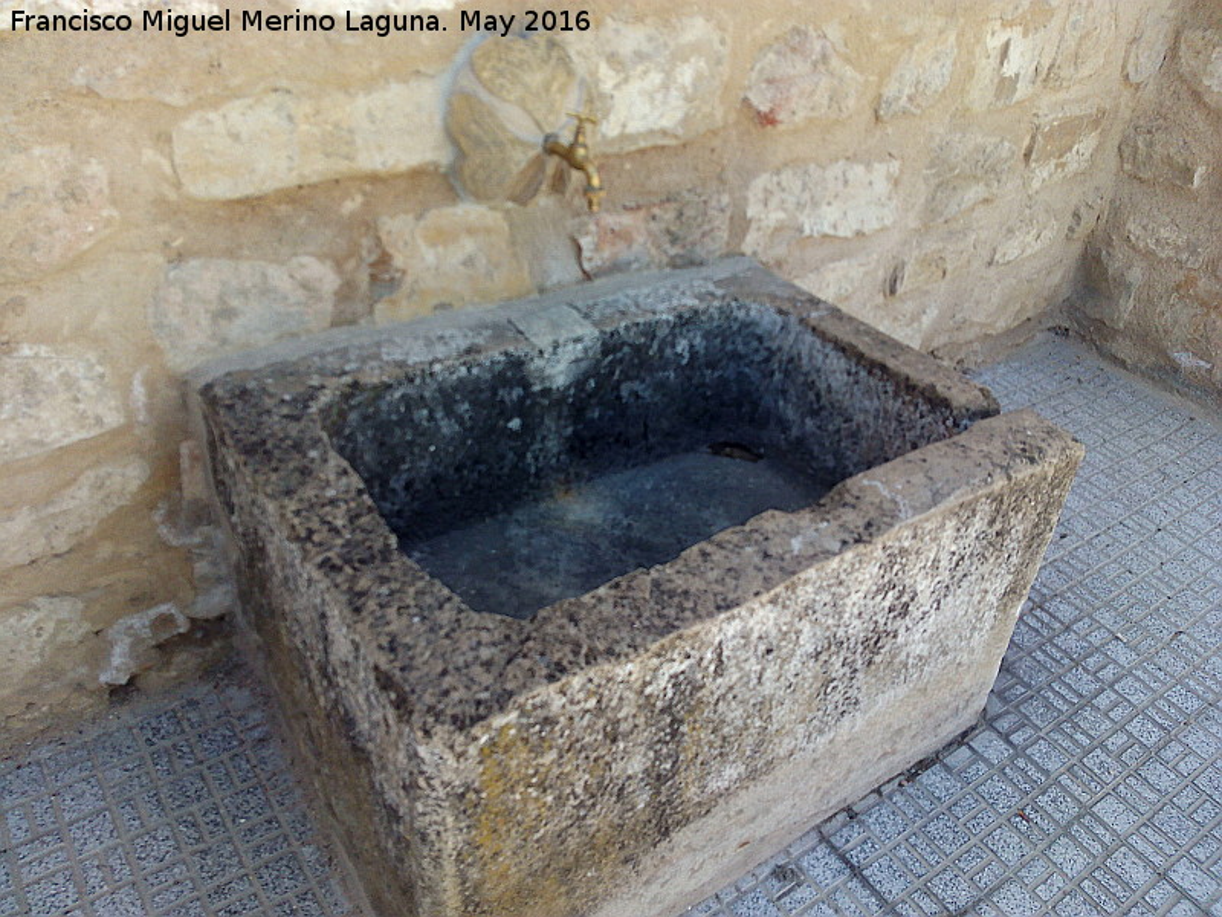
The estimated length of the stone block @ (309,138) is 31 centimeters.
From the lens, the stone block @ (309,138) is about 163 centimeters away.
